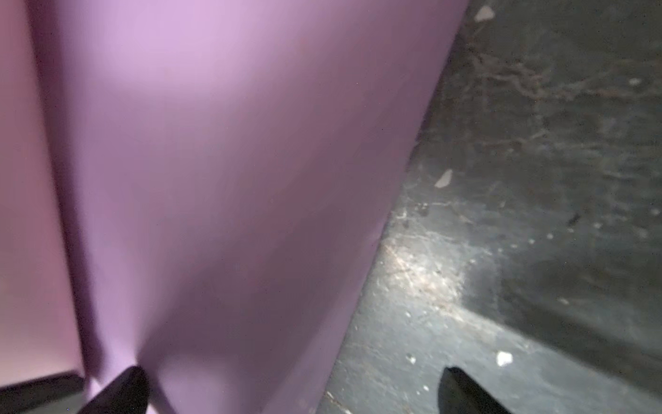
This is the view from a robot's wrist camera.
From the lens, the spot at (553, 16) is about 87 mm away.
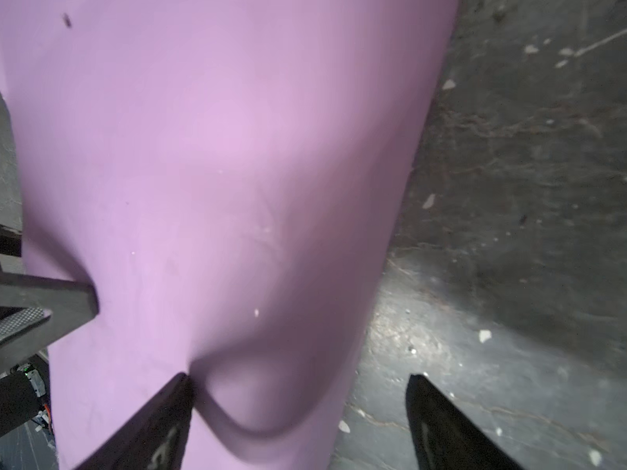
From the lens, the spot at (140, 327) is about 97 mm away.
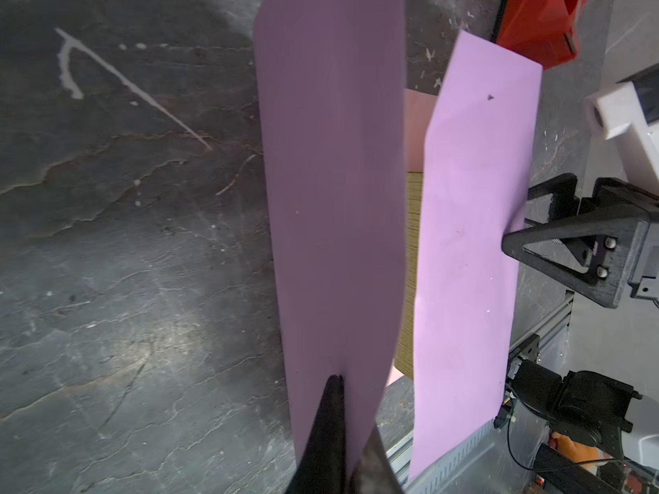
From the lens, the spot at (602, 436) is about 349 mm away.
